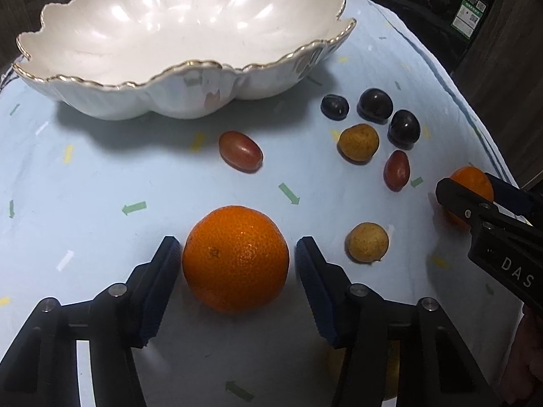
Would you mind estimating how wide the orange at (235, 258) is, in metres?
0.045 metres
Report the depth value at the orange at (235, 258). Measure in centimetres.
9.2 centimetres
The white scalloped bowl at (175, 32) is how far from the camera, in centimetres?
22.7 centimetres
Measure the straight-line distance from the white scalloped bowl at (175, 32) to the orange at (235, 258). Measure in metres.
0.234 metres
